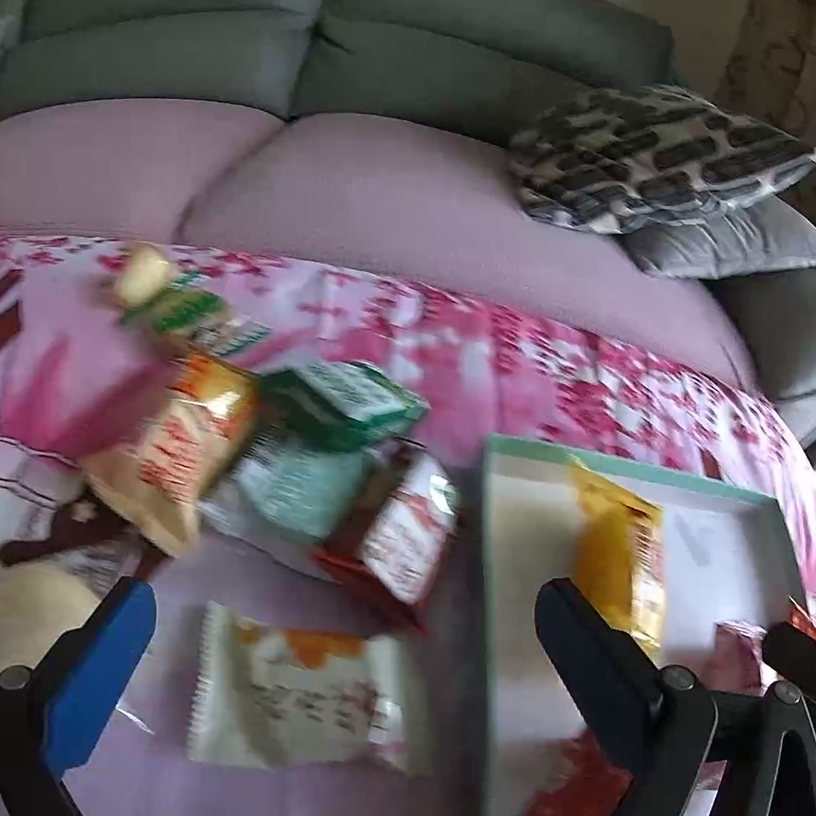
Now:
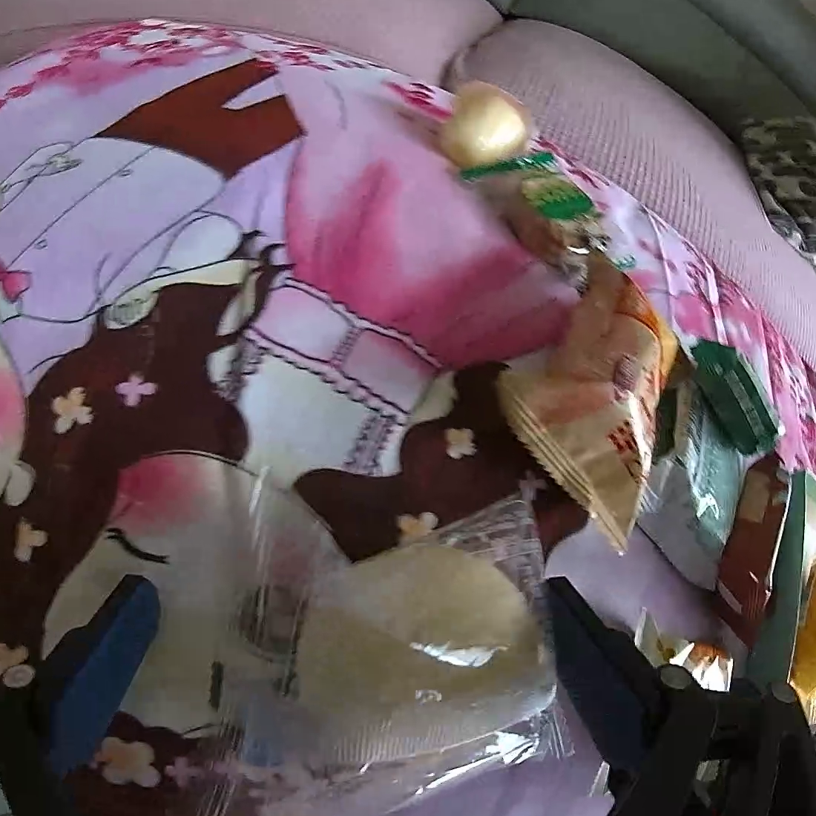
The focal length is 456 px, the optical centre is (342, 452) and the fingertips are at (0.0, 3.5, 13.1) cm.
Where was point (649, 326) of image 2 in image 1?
[186, 389]
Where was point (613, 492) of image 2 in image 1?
[164, 516]
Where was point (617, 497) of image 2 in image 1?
[167, 519]
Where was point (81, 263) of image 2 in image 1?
out of view
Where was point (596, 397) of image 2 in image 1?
[117, 455]
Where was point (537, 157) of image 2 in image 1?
[185, 279]
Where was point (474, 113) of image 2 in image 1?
[128, 269]
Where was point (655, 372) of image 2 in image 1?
[184, 421]
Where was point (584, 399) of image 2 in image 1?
[112, 459]
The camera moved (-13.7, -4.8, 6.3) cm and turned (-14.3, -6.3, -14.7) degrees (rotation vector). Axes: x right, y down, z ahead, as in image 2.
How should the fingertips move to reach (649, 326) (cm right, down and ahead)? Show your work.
In image 1: (186, 389)
Lens distortion: too large to triangulate
Depth: about 12.3 cm
Right of the camera: about 10.3 cm
Down from the camera: about -4.2 cm
Offset = (right, down, depth) - fingertips = (10.3, -4.2, 12.3) - (0.0, 3.5, 13.1) = (10.3, -7.7, -0.8) cm
Between the fingers? no
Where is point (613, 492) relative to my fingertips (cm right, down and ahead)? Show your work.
In image 1: (164, 516)
Lens distortion: too large to triangulate
Depth: about 12.3 cm
Right of the camera: about 8.4 cm
Down from the camera: about 1.2 cm
Offset = (right, down, depth) - fingertips = (8.4, 1.2, 12.3) - (0.0, 3.5, 13.1) = (8.4, -2.3, -0.8) cm
Between the fingers? no
